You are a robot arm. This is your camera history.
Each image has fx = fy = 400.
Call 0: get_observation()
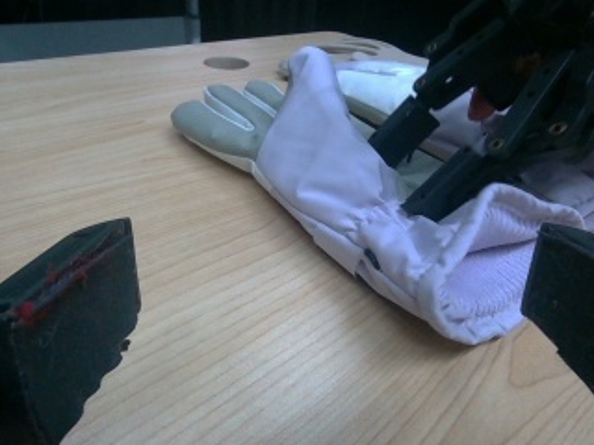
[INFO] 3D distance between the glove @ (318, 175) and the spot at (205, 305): 3 inches
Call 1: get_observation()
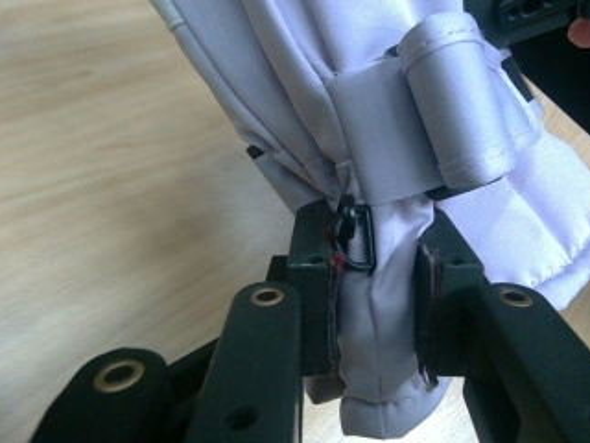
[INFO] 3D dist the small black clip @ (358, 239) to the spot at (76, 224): 7 inches
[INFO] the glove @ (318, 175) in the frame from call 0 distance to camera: 8 inches
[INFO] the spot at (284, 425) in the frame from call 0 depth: 5 inches
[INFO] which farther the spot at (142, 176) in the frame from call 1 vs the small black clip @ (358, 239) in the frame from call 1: The spot at (142, 176) in the frame from call 1
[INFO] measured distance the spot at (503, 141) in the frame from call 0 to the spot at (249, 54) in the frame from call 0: 15 inches
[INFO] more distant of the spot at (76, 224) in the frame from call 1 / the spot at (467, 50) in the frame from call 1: The spot at (76, 224) in the frame from call 1
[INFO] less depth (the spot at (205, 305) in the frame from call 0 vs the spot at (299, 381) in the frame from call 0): The spot at (299, 381) in the frame from call 0
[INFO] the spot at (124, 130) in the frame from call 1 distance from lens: 10 inches
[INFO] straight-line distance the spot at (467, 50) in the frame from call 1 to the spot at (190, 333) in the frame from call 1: 7 inches
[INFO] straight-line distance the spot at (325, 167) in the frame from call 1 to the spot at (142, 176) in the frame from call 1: 7 inches
